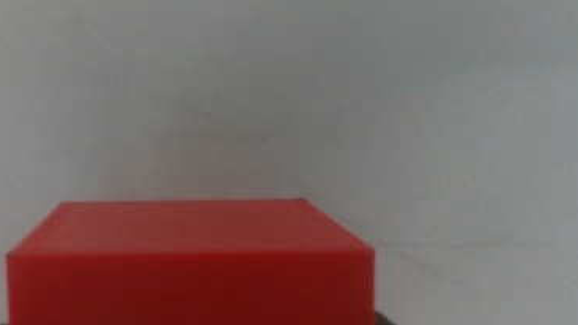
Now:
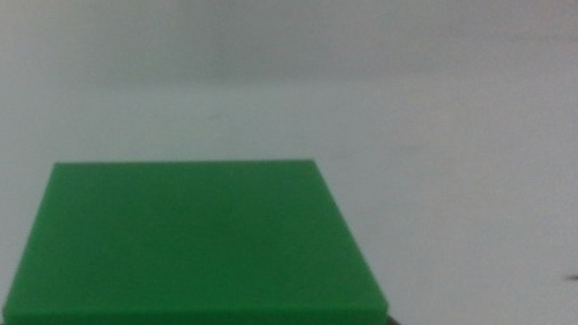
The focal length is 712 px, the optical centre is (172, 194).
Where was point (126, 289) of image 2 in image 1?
moved
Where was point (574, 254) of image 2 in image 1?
out of view
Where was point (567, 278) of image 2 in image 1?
out of view
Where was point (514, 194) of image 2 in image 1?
out of view
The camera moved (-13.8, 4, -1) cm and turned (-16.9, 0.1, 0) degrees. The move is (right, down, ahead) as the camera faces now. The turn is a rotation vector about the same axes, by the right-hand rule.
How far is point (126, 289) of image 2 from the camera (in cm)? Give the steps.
Match in image 1: it moved, so can't triangulate
Depth by eye: about 10.1 cm
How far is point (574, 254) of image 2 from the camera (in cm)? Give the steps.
Match in image 1: out of view, so can't triangulate
Depth by eye: about 21.2 cm
